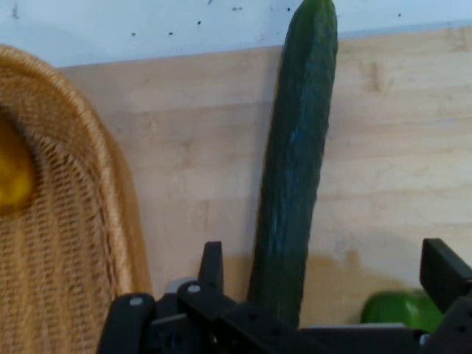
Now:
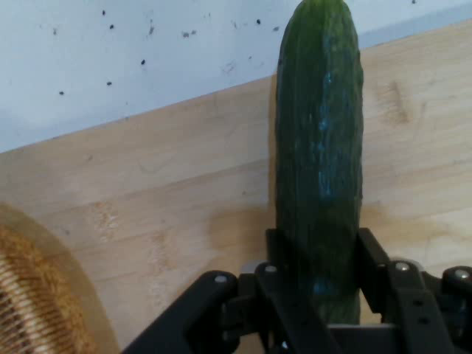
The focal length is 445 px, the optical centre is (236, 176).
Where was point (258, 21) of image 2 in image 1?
[288, 9]
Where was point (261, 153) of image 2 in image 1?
[272, 97]
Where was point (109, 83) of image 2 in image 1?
[170, 33]
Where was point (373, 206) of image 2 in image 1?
[344, 145]
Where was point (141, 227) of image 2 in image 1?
[175, 135]
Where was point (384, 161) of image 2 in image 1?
[358, 115]
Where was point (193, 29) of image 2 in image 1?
[240, 6]
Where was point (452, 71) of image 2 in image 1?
[415, 62]
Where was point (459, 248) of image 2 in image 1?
[398, 181]
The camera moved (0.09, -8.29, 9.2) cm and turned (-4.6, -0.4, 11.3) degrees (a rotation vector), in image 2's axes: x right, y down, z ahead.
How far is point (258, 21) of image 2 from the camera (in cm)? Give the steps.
Match in image 1: (288, 9)
Lens distortion: small
Corrected for the turn = (288, 9) rotated by (4.6, 0.4, -11.3) degrees = (254, -41)
Shift in y = -41 - 21 = -62 px
Pixels from centre = -41 - 176 = -217 px
Depth = (focal length · move down - pixels from centre · move ahead) / shift = (445 · (-8.29) - (-217) · 9.2) / (-62) = (-3689.05 - (-1996.4)) / (-62) = -1692.65 / (-62) = 27.3 cm
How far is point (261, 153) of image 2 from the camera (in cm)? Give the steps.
Match in image 1: (272, 97)
Lens distortion: small
Corrected for the turn = (272, 97) rotated by (4.6, 0.4, -11.3) degrees = (256, 54)
Shift in y = 54 - 153 = -99 px
Pixels from centre = 54 - 176 = -122 px
Depth = (focal length · move down - pixels from centre · move ahead) / shift = (445 · (-8.29) - (-122) · 9.2) / (-99) = (-3689.05 - (-1122.4)) / (-99) = -2566.65 / (-99) = 25.9 cm
